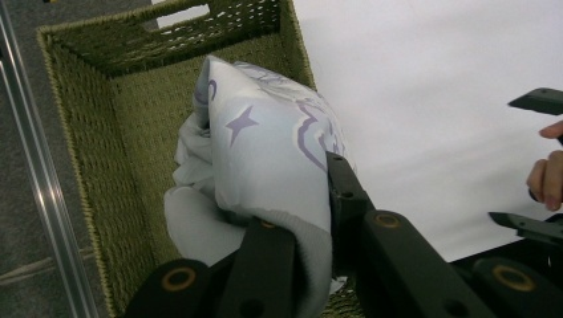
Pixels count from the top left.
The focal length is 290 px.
Is the spot at pixel (48,36) farther from the camera than the spot at pixel (116,142), or is it the other way around?
1. the spot at pixel (116,142)
2. the spot at pixel (48,36)
Answer:
1
Measure the straight-line distance from the spot at pixel (125,107) to the spot at pixel (48,36).
1. 12 millimeters
2. 118 millimeters
3. 26 millimeters
4. 55 millimeters
Answer:
2
How far off is the spot at pixel (501,204) from whoever took this picture?
1. 414 millimeters
2. 197 millimeters
3. 872 millimeters
Answer:
1
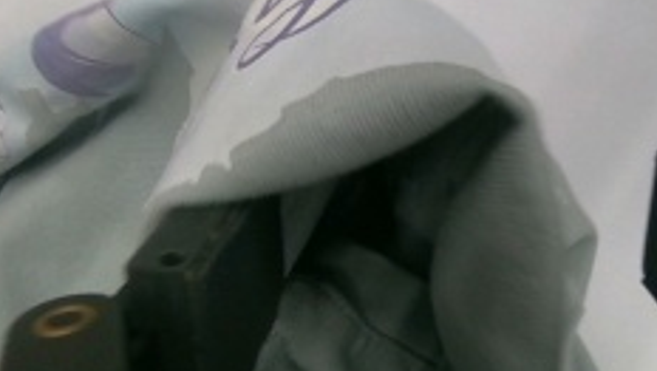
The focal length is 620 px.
Is the spot at pixel (596,94) farther from the camera than the spot at pixel (114,346), or is it the other way around?
1. the spot at pixel (114,346)
2. the spot at pixel (596,94)
Answer:
2
Measure the straight-line distance from the spot at pixel (596,94) to the spot at pixel (358,256).
1. 88 millimeters
2. 129 millimeters
Answer:
2
How far off is the spot at pixel (131,43) from whoever took this picture?
1. 88 millimeters
2. 132 millimeters
3. 199 millimeters
4. 58 millimeters
Answer:
3
